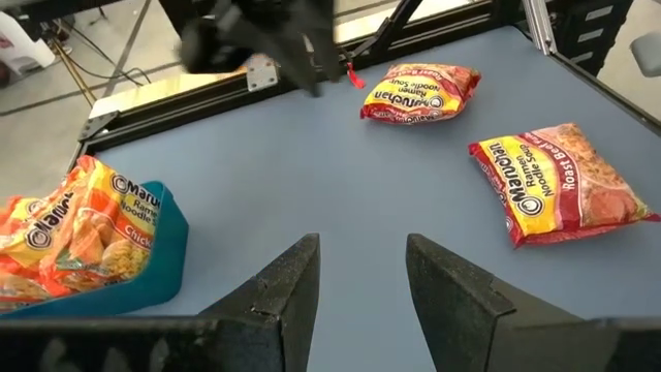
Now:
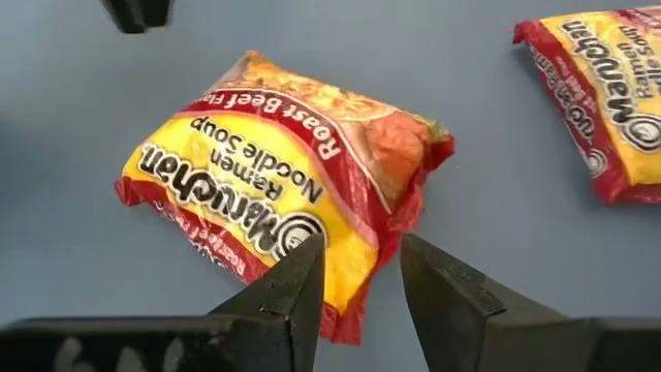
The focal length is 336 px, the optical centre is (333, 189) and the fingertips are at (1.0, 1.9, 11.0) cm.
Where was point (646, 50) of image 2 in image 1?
[531, 159]
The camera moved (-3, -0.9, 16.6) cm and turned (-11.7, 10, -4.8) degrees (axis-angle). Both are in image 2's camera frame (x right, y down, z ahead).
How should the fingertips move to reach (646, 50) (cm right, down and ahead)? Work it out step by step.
In image 1: (531, 159)
Lens distortion: small
Corrected for the turn = (531, 159) rotated by (11.7, -10, 4.8) degrees = (468, 107)
Shift in x = 468 − 646 = -178 px
Pixels from centre = 468 − 333 = 135 px
Depth = (focal length × move right − pixels from centre × move ahead) ÷ shift = (336 × (-3) − 135 × 16.6) ÷ (-178) = (-1008 − 2241) ÷ (-178) = -3249 ÷ (-178) = 18.3 cm
Right of the camera ≈ 17.2 cm
Down from the camera ≈ -7.7 cm
From the fingertips = (right, down, depth) − fingertips = (17.2, -7.7, 18.3) − (1.0, 1.9, 11.0) = (16.2, -9.6, 7.3) cm
Between the fingers? no
